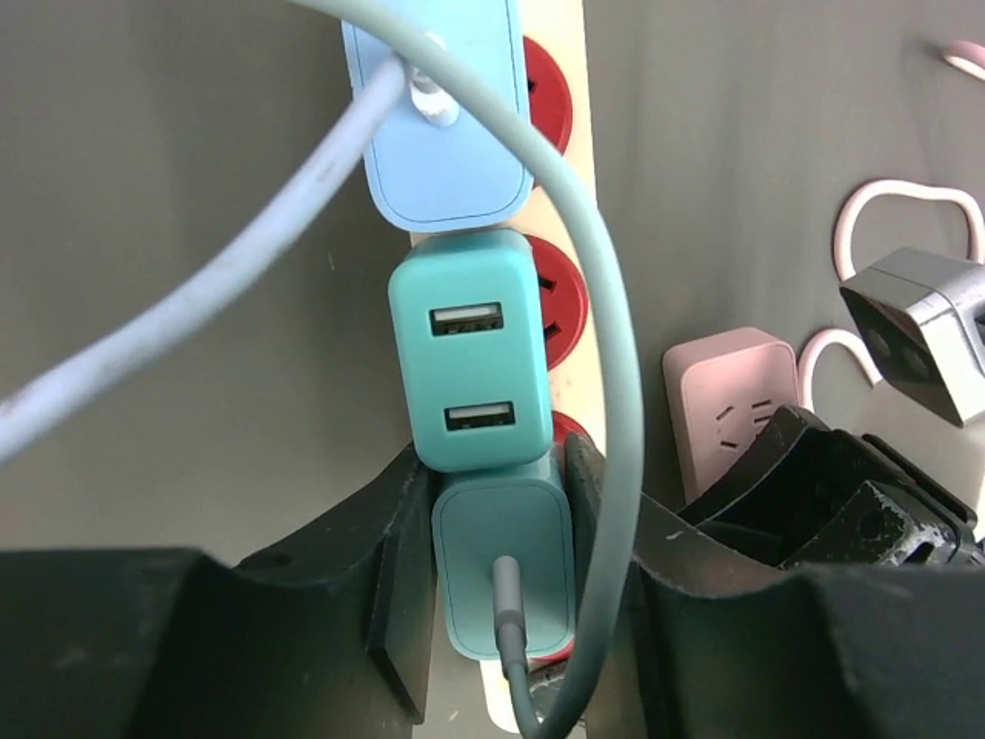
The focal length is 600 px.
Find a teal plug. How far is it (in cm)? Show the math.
Position in the image: (494, 514)
Edge pixels: (437, 567), (571, 552)
Size in the image = √((571 - 437)² + (567 - 552)²) = 135 px
Physical size ≈ 2.7 cm
Depth = focal length · physical size / size in the image = 600 · 2.7 / 135 = 12.0 cm
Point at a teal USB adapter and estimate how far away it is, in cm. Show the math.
Position in the image: (464, 291)
Edge pixels: (400, 360), (542, 342)
Size in the image = √((542 - 400)² + (360 - 342)²) = 143 px
Physical size ≈ 2.5 cm
Depth = focal length · physical size / size in the image = 600 · 2.5 / 143 = 10.5 cm
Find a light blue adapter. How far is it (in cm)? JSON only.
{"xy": [439, 177], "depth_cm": 10.1}
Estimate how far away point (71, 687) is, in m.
0.03
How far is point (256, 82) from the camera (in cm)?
14.4
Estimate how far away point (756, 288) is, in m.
0.27
